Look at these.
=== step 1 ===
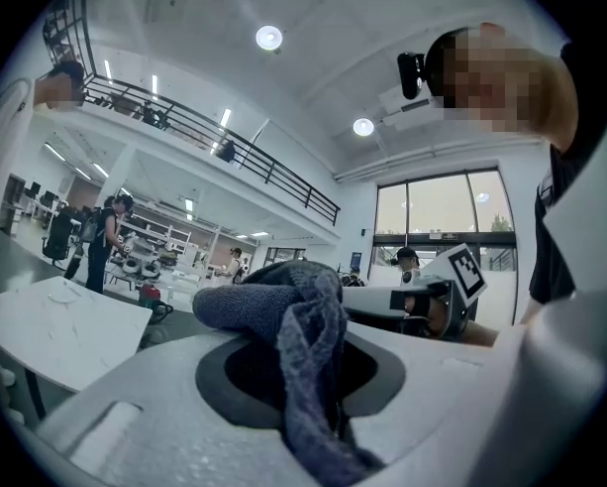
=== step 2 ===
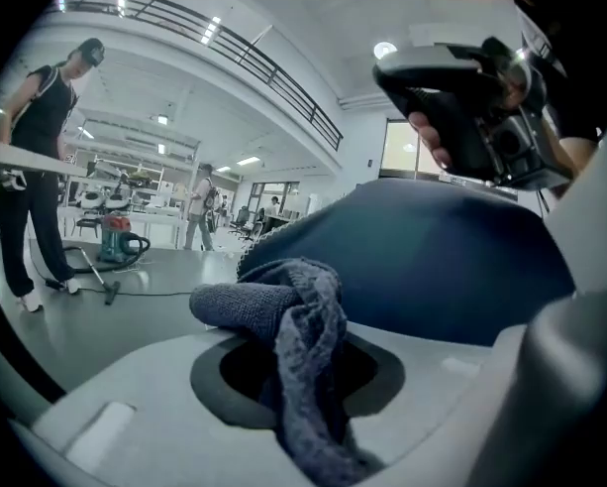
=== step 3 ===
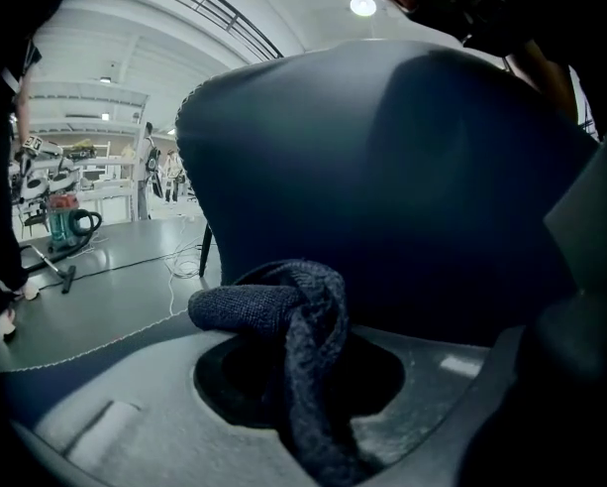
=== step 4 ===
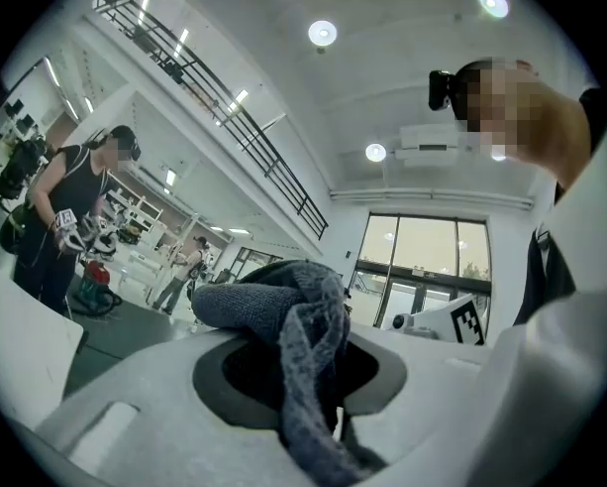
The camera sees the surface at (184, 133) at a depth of 1.52 meters.
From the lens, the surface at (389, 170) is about 3.95 meters away.
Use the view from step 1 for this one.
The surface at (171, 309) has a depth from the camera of 1.65 meters.
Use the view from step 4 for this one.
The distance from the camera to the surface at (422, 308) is 2.74 meters.
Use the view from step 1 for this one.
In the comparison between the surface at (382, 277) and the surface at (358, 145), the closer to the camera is the surface at (382, 277).
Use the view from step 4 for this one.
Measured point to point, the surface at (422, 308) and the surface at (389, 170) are 3.87 meters apart.
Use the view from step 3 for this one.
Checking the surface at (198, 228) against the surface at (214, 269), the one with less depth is the surface at (214, 269).
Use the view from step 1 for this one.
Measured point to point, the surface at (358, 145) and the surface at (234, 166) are 4.01 meters apart.
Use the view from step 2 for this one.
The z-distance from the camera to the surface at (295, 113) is 2.28 meters.
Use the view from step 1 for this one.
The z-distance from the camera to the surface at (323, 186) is 4.63 meters.
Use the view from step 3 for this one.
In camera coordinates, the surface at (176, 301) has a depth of 0.58 meters.
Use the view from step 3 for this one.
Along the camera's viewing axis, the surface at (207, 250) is 0.77 meters out.
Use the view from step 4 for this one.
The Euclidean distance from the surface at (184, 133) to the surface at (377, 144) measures 3.95 meters.
